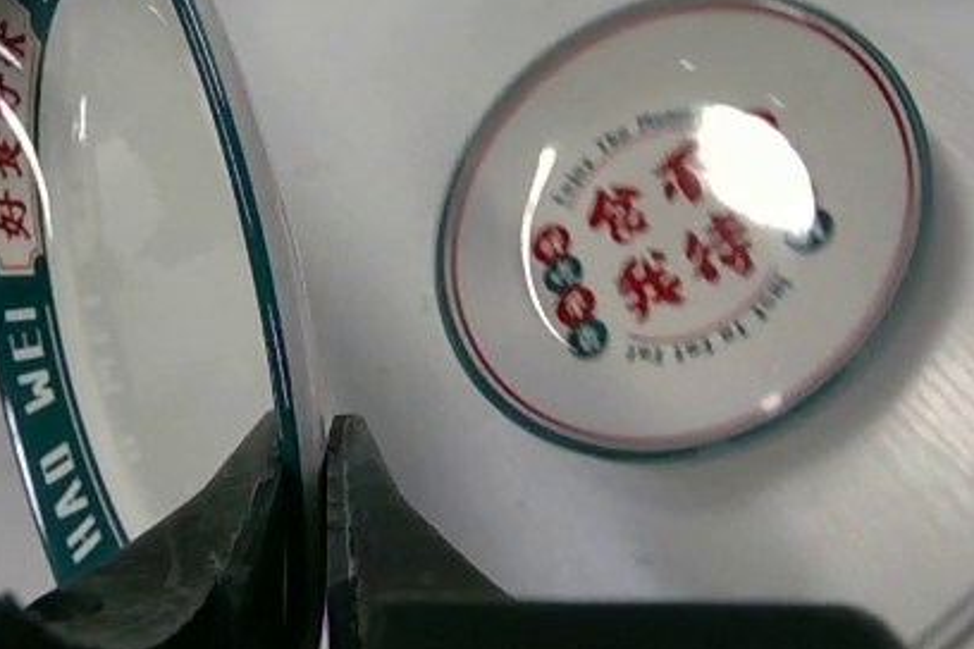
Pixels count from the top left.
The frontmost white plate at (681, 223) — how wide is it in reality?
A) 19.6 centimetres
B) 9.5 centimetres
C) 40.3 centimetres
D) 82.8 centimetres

A)

